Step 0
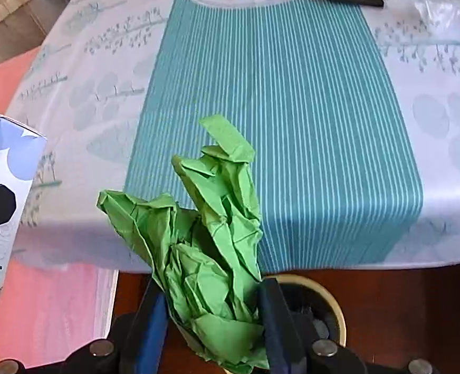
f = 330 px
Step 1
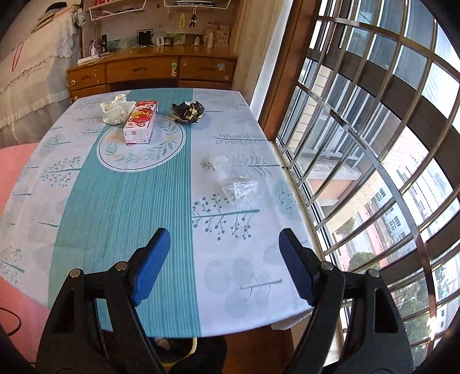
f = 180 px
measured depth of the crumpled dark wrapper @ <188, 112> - 0.362 m
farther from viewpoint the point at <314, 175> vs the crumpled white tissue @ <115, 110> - the point at <314, 175>
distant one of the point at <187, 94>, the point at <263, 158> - the point at <187, 94>
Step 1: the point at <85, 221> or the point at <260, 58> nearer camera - the point at <85, 221>
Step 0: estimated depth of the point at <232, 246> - 0.116 m
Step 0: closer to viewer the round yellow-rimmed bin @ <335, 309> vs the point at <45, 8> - the round yellow-rimmed bin @ <335, 309>
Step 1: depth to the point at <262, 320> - 0.170 m
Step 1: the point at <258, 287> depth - 0.199 m
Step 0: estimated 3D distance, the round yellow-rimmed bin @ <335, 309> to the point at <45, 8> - 1.530 m
